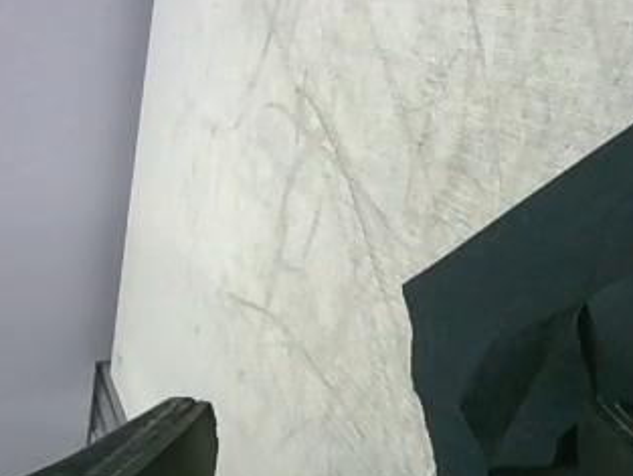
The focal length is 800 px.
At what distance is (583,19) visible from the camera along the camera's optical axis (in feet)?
0.586

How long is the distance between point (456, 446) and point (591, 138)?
87mm

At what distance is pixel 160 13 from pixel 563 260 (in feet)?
1.485

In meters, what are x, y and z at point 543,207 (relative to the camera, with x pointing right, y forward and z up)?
(0.053, 0.183, 0.007)

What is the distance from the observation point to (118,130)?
0.636m

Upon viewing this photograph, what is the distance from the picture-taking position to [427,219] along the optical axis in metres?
0.232

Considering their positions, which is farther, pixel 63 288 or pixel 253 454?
pixel 63 288

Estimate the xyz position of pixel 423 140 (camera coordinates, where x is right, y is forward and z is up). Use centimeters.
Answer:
(3.2, 23.8, 2.9)

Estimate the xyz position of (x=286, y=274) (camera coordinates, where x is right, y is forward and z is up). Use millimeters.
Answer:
(-12, 328, -15)

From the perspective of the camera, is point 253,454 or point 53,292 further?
point 53,292

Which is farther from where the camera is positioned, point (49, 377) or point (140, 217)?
point (49, 377)

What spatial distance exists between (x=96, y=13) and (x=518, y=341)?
51.1 centimetres

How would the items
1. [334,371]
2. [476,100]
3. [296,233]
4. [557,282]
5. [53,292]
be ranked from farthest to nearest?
[53,292] → [296,233] → [334,371] → [476,100] → [557,282]

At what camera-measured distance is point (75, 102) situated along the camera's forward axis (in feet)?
2.032

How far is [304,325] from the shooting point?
0.307m

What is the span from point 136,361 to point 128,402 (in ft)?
0.134

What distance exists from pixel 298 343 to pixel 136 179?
32.9cm

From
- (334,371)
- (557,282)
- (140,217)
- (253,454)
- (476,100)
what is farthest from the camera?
(140,217)

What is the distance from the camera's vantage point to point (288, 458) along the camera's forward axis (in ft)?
1.025

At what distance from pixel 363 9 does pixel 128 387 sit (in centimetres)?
39.7

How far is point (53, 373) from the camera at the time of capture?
678 mm

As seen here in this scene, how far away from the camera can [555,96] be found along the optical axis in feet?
0.606

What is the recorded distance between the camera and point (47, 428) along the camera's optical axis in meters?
0.692
